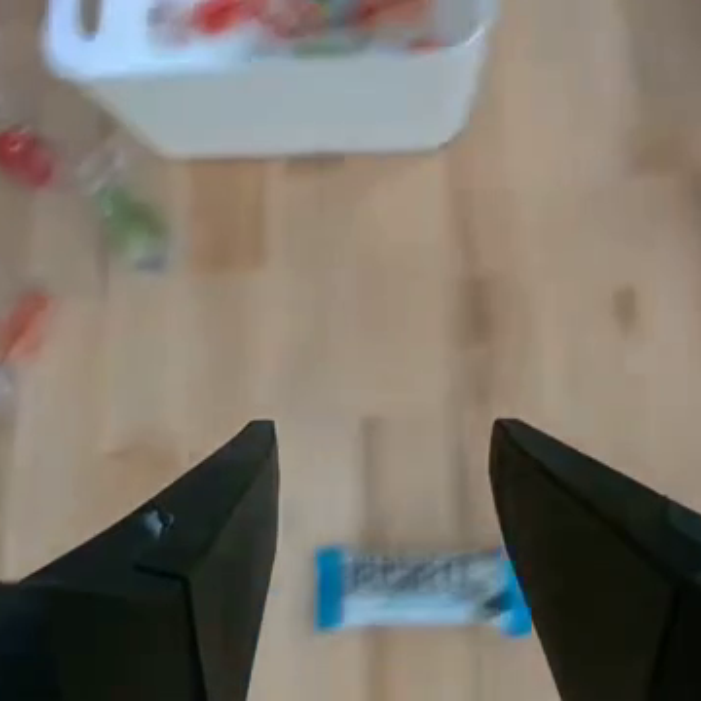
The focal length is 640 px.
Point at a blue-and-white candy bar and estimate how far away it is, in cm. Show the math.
Position in the image: (425, 589)
Endpoints: (422, 626), (423, 556)
Size in the image = √((423 − 422)² + (626 − 556)²) = 70 px
Actual size ≈ 2.8 cm
Depth = focal length × actual size ÷ size in the image = 640 × 2.8 ÷ 70 = 25.6 cm
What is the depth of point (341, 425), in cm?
29.8
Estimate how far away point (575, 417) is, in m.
0.282
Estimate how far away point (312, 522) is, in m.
0.289
